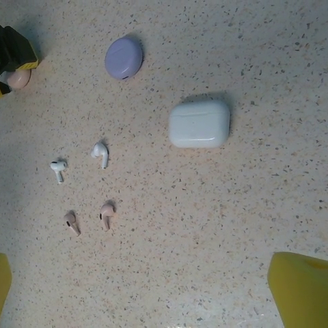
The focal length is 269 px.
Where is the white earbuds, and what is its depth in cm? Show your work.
Pixel: (99, 149)
Opposite edges: (94, 144), (108, 161)
Span in the image = sqrt((108 - 94)^2 + (161 - 144)^2) = 22 px
Real span: about 2.7 cm
Depth = focal length * real span / span in the image = 269 * 2.7 / 22 = 33.0 cm
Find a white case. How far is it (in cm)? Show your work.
Pixel: (200, 124)
Opposite edges: (169, 123), (229, 123)
Span in the image = 229 - 169 = 60 px
Real span: about 5.8 cm
Depth = focal length * real span / span in the image = 269 * 5.8 / 60 = 26.0 cm
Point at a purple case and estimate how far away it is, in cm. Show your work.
Pixel: (123, 57)
Opposite edges: (124, 36), (124, 78)
Span in the image = 78 - 36 = 42 px
Real span: about 4.9 cm
Depth = focal length * real span / span in the image = 269 * 4.9 / 42 = 31.4 cm
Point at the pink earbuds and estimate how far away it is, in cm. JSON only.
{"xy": [108, 214], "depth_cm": 32.0}
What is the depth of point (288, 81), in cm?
22.9
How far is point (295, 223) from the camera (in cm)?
21.8
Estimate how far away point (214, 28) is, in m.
0.270
